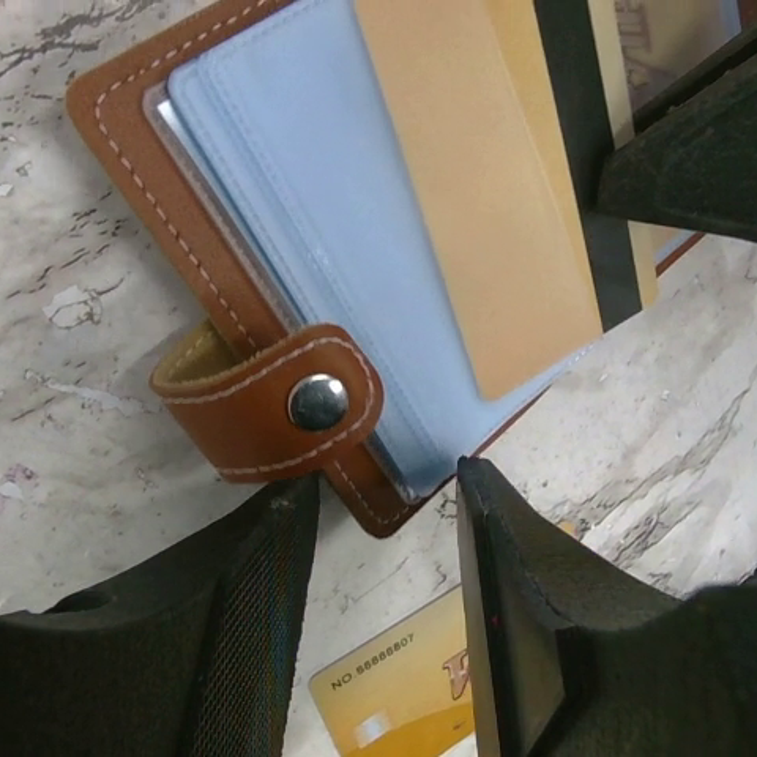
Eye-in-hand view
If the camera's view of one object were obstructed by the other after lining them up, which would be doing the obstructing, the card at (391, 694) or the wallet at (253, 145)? the wallet
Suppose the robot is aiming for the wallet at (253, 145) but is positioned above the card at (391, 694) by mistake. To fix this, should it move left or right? left
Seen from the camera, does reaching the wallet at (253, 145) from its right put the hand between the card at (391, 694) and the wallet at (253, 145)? yes
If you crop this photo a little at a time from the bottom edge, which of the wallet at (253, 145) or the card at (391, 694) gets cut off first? the card
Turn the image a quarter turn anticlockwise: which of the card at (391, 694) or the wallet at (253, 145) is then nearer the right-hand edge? the card
